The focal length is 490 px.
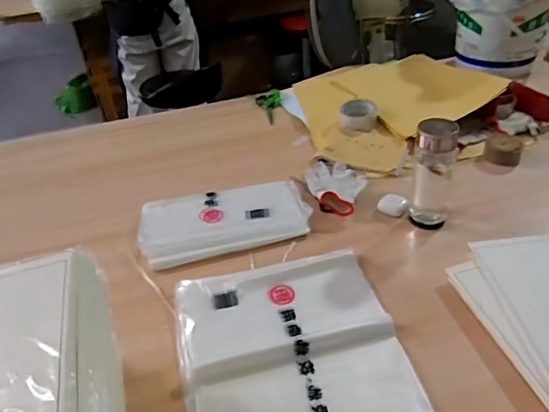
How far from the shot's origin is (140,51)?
2263 millimetres

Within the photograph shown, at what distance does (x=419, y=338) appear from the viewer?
690 millimetres

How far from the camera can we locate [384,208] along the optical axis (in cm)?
91.9

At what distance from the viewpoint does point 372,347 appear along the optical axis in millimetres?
688

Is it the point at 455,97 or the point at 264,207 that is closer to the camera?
the point at 264,207

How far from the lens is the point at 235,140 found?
1278mm

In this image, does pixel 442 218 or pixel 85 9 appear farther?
pixel 85 9

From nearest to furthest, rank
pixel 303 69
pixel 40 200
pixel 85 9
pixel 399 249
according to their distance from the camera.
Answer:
pixel 399 249 < pixel 40 200 < pixel 85 9 < pixel 303 69

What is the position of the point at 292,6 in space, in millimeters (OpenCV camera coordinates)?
(94, -1051, 2605)

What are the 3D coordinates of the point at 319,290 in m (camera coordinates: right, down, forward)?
(0.071, 0.132, 0.777)

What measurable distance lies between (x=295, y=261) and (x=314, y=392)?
247 millimetres

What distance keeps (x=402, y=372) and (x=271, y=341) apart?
0.597 ft

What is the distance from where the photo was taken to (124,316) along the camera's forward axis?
0.765m

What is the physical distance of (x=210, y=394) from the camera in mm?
639

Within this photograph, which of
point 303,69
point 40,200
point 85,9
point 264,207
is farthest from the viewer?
point 303,69

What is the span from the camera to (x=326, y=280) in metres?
0.792

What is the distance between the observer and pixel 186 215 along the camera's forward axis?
937 millimetres

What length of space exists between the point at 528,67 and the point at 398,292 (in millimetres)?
943

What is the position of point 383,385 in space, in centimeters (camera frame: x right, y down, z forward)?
(14.0, 23.1, 63.7)

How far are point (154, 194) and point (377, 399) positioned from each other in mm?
776

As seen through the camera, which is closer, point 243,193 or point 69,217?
point 243,193

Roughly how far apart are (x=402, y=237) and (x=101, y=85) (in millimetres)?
2234

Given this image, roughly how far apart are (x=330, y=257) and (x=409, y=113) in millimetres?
509
